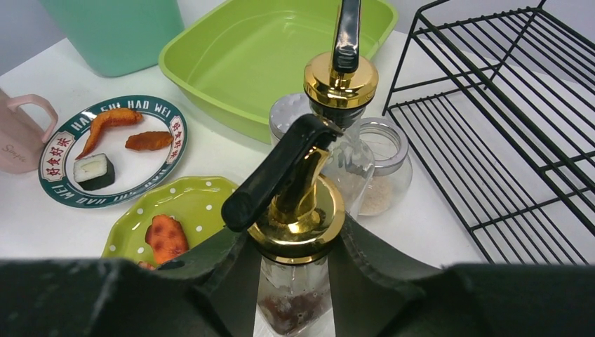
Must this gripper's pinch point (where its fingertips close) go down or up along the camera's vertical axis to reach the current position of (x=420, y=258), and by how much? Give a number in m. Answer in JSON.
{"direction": "down", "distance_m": 0.084}

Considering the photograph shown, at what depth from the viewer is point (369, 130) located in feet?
1.122

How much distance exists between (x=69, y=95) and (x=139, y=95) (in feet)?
0.477

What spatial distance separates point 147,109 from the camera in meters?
0.474

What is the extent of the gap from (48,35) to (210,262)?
774 mm

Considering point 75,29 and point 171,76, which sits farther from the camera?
point 75,29

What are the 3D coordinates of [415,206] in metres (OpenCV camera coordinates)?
(0.153, 0.045, 0.393)

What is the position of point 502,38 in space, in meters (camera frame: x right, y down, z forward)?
(0.371, -0.240, 0.545)

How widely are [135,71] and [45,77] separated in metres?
0.159

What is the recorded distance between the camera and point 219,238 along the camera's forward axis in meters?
0.097

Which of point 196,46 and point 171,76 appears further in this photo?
point 196,46

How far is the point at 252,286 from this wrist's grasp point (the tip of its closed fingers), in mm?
50

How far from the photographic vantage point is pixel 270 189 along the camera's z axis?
0.084 m

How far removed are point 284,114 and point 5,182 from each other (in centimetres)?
41.9

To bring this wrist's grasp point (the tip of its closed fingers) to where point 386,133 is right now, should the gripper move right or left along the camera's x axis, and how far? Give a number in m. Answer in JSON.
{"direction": "right", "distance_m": 0.100}

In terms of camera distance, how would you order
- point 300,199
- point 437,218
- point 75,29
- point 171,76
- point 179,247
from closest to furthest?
point 300,199
point 179,247
point 437,218
point 171,76
point 75,29

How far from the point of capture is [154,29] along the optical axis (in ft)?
1.666

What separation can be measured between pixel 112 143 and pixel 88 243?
153 millimetres

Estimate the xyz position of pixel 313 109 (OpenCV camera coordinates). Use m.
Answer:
(0.008, -0.031, 0.151)

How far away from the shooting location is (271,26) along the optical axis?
0.608 metres

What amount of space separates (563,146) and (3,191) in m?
0.793

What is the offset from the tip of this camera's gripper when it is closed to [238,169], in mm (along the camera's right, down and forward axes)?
(-82, -20, 276)

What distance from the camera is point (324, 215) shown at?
0.109 m

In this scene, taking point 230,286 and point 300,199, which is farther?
point 300,199

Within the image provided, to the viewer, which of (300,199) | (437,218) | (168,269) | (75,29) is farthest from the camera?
(75,29)

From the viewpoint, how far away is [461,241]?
365 millimetres

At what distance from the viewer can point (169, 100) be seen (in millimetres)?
504
